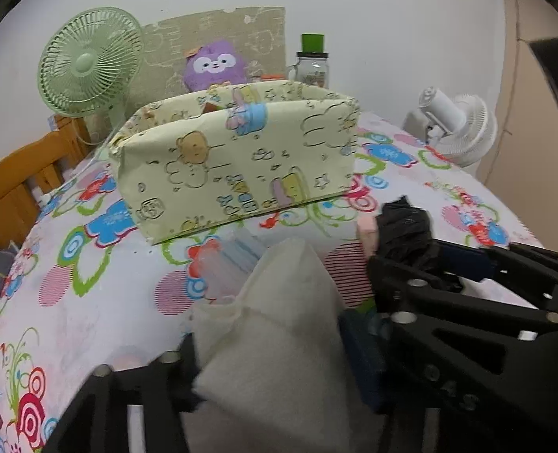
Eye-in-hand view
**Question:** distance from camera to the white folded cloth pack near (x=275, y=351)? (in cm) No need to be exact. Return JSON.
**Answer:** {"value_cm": 8}

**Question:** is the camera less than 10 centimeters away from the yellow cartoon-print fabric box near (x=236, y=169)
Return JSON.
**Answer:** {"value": false}

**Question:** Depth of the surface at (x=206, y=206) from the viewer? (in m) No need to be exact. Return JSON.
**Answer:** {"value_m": 0.19}

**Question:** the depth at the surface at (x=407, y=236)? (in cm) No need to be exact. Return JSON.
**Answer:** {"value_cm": 13}

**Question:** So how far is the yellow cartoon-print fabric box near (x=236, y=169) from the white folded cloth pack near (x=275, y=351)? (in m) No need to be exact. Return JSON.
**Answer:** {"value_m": 0.13}

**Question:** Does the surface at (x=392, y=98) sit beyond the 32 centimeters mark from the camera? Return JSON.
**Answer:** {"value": true}

